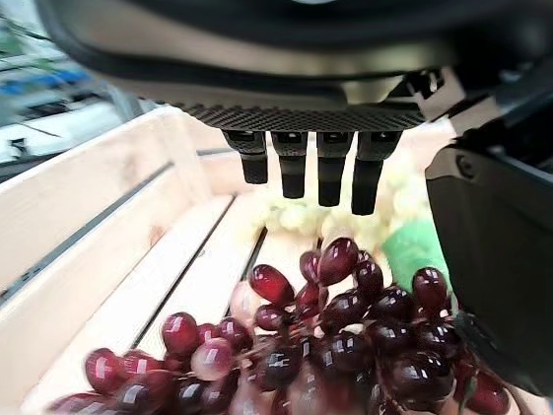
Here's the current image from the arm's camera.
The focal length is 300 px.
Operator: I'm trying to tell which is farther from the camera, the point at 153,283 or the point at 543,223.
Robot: That's the point at 153,283.
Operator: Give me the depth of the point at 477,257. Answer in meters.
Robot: 0.07 m, roughly.
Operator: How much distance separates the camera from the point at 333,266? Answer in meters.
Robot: The depth is 0.16 m.
